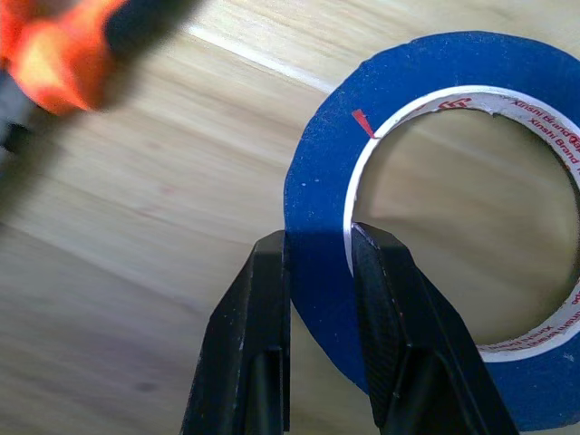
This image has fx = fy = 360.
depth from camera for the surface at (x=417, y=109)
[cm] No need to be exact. 11 centimetres
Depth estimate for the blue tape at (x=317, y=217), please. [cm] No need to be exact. 10 centimetres
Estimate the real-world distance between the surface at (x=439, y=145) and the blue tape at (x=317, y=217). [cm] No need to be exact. 5 centimetres
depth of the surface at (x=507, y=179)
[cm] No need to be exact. 12 centimetres
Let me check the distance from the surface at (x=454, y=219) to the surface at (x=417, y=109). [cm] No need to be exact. 4 centimetres
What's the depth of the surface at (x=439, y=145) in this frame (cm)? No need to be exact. 12 centimetres
